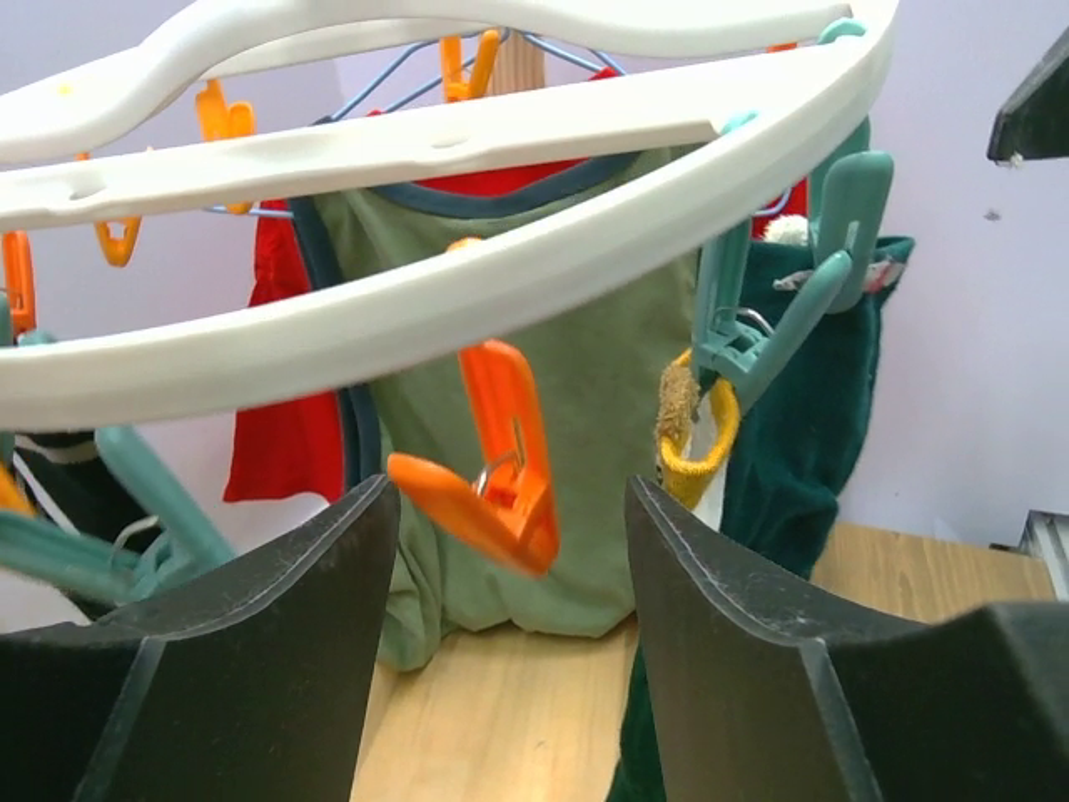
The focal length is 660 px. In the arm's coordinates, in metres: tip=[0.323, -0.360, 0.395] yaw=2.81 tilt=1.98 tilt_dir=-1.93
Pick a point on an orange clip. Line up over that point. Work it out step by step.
Orange clip: pixel (503, 448)
Going straight down, the gripper lands at: (510, 491)
Offset right in the picture ≈ 0.000 m
Offset up in the picture ≈ -0.002 m
Picture right, in the arm's axes = (cos(yaw), sin(yaw)) = (cos(2.81), sin(2.81)) = (-0.946, 0.326)
Picture up, in the arm's axes = (-sin(yaw), cos(yaw)) = (-0.326, -0.946)
Move = offset right · picture right + offset up · picture up = 0.000 · (-0.946, 0.326) + (-0.002) · (-0.326, -0.946) = (0.001, 0.002) m
New position = tip + move = (0.323, -0.360) + (0.001, 0.002) = (0.324, -0.358) m
Distance to move = √(0.001² + 0.002²) = 0.002 m
Lined up already (within 0.02 m)? 0.002 < 0.02, so yes
